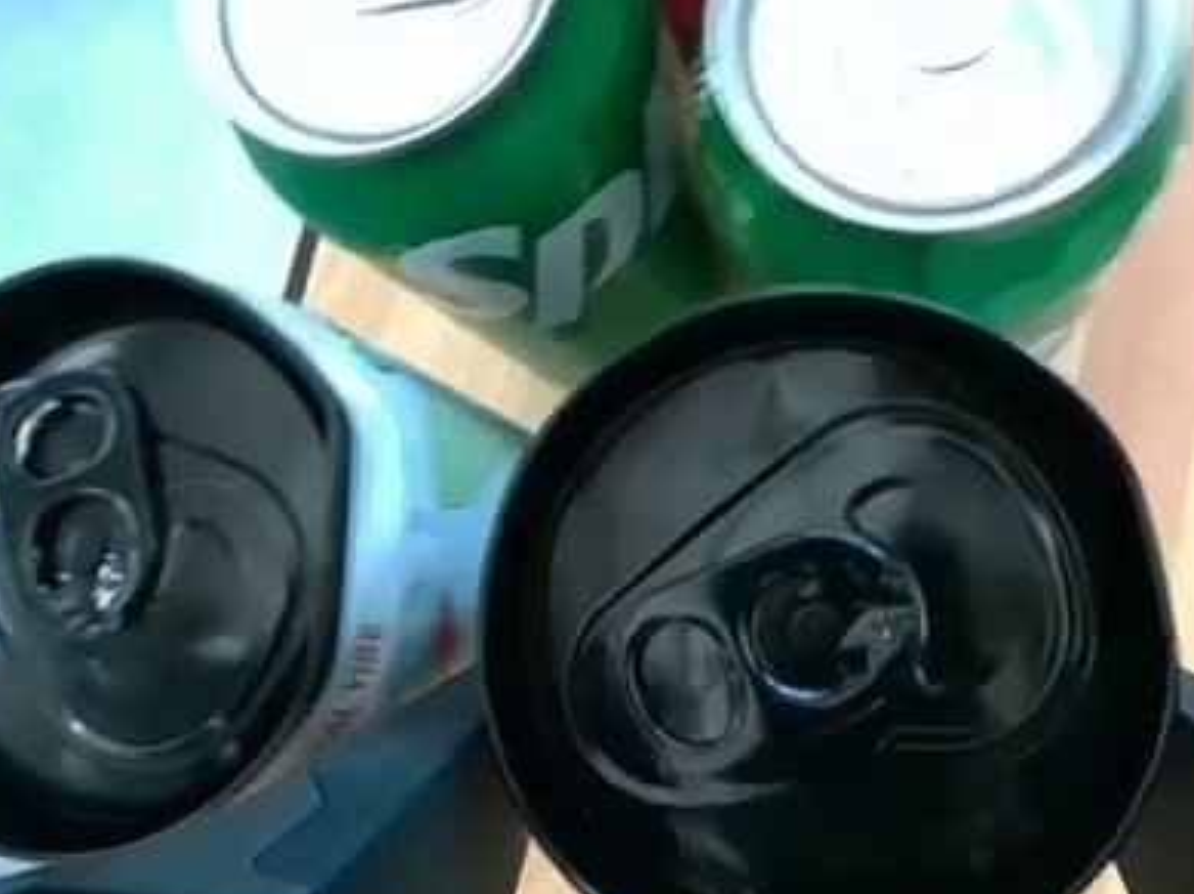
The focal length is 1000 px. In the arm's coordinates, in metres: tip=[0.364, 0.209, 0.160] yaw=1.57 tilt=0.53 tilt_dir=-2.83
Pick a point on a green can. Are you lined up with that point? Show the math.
Green can: at (949, 84)
Spot straight below the gripper: (800, 684)
Gap right in the image ≈ 0.019 m
Gap up in the image ≈ 0.070 m
Image right, in the arm's axes = (cos(yaw), sin(yaw)) = (cos(1.57), sin(1.57)) = (0.001, 1.000)
Image up, in the arm's axes = (-sin(yaw), cos(yaw)) = (-1.000, 0.001)
Move = gap right * image right + gap up * image up = 0.019 * (0.001, 1.000) + 0.070 * (-1.000, 0.001) = (-0.070, 0.019) m
New position = tip + move = (0.364, 0.209) + (-0.070, 0.019) = (0.294, 0.228) m
Length of the move = sqrt((-0.070)^2 + 0.019^2) = 0.073 m
Lined up (within 0.02 m)? 0.073 >= 0.02, so no
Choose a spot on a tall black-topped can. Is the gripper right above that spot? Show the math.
Tall black-topped can: at (164, 511)
Spot straight below the gripper: (800, 684)
Gap right in the image ≈ -0.053 m
Gap up in the image ≈ 0.016 m
Image right, in the arm's axes = (cos(yaw), sin(yaw)) = (cos(1.57), sin(1.57)) = (0.001, 1.000)
Image up, in the arm's axes = (-sin(yaw), cos(yaw)) = (-1.000, 0.001)
Move = gap right * image right + gap up * image up = -0.053 * (0.001, 1.000) + 0.016 * (-1.000, 0.001) = (-0.016, -0.053) m
New position = tip + move = (0.364, 0.209) + (-0.016, -0.053) = (0.348, 0.156) m
Length of the move = sqrt((-0.016)^2 + (-0.053)^2) = 0.055 m
Lined up (within 0.02 m)? 0.055 >= 0.02, so no
